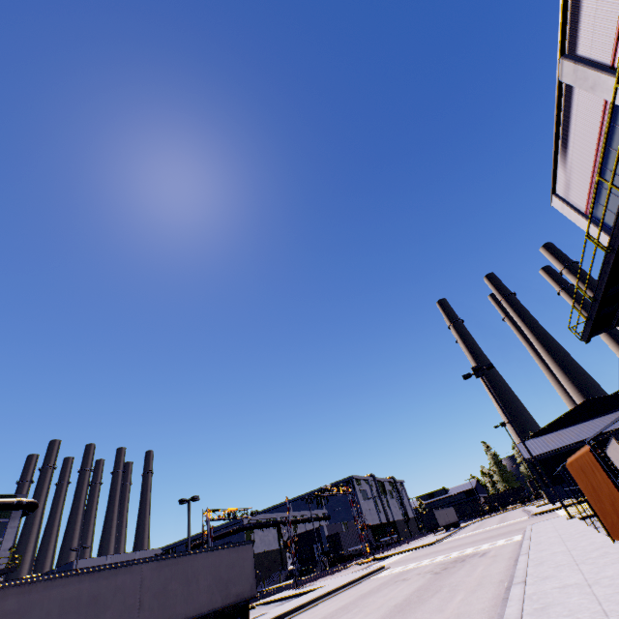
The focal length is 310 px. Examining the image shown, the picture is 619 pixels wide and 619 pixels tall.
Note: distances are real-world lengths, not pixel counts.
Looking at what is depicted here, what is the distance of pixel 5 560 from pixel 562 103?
2312 inches

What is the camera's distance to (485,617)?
23.1 ft

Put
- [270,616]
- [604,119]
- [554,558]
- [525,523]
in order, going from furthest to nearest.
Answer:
[525,523]
[270,616]
[604,119]
[554,558]

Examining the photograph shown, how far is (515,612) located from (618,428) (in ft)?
159

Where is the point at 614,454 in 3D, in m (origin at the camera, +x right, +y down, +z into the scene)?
(33.71, 15.97, 34.19)

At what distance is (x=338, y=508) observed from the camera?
77375 millimetres

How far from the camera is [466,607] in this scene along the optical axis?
818cm

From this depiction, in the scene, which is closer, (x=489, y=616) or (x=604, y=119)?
(x=489, y=616)

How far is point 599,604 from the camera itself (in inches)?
199

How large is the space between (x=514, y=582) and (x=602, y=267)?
11.5m

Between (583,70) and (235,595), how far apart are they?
3002cm

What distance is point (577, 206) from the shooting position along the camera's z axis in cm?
1730

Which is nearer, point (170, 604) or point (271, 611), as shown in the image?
point (170, 604)

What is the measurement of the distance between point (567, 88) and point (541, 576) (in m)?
18.1

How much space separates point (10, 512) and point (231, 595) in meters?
34.0

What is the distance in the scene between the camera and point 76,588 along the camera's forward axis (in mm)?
12539

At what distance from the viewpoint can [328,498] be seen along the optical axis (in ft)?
262

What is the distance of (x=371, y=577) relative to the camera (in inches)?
859

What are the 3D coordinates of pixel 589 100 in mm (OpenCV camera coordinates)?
(11577, -8658, 12797)

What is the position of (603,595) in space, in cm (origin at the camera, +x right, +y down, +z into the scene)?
(510, 497, 538)

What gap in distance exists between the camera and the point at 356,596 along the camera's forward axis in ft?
51.5

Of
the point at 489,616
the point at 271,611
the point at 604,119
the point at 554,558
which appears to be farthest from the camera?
the point at 271,611

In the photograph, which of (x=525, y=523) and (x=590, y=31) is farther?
(x=525, y=523)
